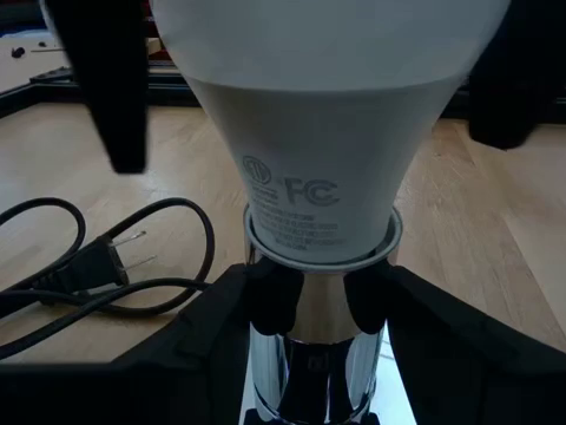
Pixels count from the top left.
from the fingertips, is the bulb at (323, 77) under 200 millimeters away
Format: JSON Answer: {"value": true}
